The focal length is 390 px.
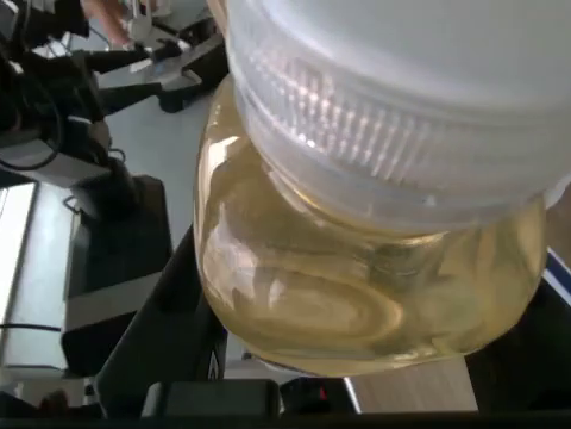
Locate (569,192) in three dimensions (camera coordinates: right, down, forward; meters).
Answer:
(0.333, -0.026, 0.442)

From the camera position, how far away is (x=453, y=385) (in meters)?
0.37

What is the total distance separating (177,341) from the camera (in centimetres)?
7.5

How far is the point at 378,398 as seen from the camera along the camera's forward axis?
0.39 metres

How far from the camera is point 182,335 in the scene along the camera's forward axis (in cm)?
7.6

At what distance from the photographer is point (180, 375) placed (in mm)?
70

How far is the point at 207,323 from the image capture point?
0.08 meters

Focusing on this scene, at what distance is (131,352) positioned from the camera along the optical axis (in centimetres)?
7.3

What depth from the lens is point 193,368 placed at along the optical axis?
0.07 meters

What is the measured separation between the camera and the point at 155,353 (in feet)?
0.24

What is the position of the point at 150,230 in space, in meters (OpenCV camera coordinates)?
(-0.259, 0.031, 0.756)
